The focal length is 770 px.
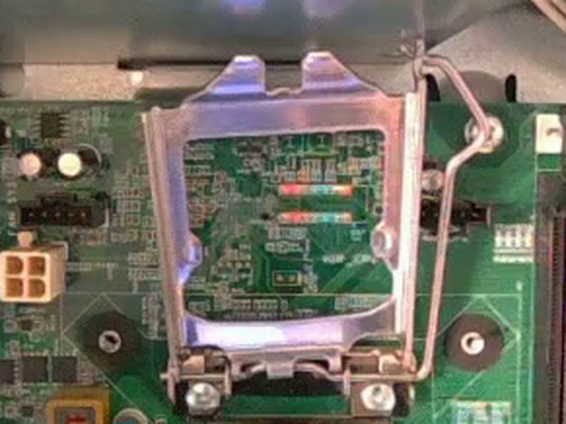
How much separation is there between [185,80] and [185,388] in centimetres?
6.5

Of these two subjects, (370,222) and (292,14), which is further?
(370,222)

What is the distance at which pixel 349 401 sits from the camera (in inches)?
6.32

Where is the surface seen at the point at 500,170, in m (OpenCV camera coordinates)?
(0.045, -0.009, 0.161)

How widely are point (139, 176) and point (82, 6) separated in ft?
0.198

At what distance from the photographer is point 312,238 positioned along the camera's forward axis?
0.161 meters

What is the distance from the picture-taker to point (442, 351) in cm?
16.4

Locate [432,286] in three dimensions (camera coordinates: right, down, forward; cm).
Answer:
(2.9, 1.5, 15.2)

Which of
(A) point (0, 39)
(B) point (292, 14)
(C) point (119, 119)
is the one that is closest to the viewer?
(B) point (292, 14)

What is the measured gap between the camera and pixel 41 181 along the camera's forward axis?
156 millimetres

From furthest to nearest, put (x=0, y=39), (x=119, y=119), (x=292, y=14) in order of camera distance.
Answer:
1. (x=119, y=119)
2. (x=0, y=39)
3. (x=292, y=14)

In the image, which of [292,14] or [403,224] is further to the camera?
[403,224]

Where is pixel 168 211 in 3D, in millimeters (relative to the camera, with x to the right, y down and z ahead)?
(-21, 0, 137)

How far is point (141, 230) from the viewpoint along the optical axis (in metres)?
0.160

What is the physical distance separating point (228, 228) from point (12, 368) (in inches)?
2.13

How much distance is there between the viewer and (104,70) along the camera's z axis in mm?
165

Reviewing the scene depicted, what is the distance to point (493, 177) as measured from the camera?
161 mm

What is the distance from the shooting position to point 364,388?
0.160 m

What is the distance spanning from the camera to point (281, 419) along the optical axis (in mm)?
158

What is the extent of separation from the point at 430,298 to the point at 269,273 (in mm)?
34

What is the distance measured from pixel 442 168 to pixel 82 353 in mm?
84

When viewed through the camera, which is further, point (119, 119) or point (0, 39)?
point (119, 119)

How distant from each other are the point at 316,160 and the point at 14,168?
0.063 m
